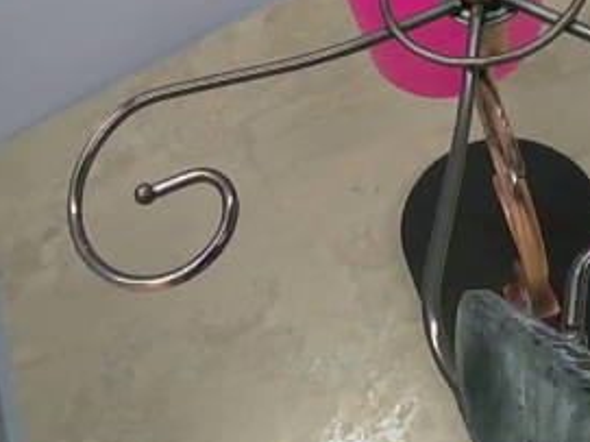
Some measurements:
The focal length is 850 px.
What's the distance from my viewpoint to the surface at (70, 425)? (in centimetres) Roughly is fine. 58
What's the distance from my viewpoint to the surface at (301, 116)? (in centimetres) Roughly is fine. 62
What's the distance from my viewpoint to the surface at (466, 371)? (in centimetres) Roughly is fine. 15
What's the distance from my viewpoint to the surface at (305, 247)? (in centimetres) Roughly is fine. 58
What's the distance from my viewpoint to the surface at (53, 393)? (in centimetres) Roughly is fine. 59
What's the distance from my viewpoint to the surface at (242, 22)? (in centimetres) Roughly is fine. 67
